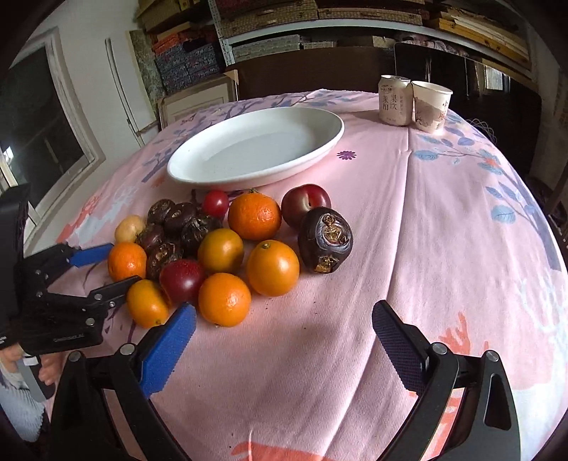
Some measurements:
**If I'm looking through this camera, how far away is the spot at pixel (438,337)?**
approx. 0.105 m

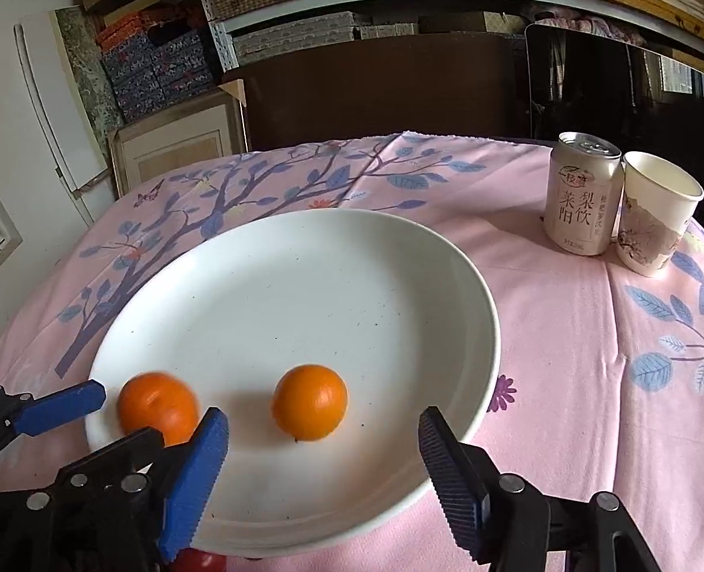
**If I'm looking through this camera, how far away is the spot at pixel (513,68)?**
approx. 0.785 m

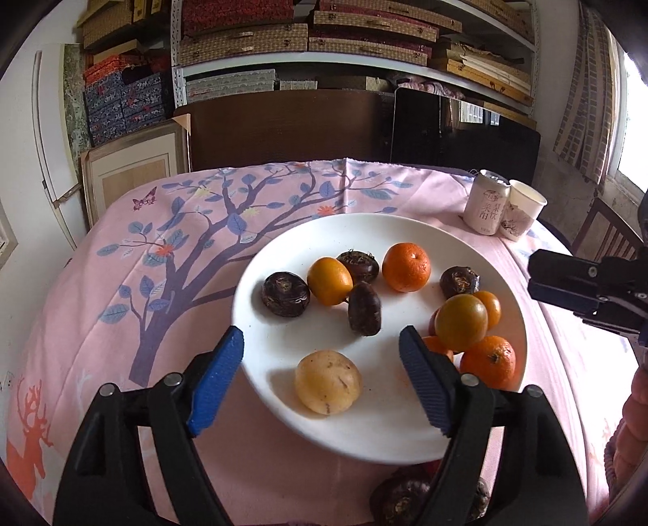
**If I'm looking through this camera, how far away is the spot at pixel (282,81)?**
approx. 0.837 m

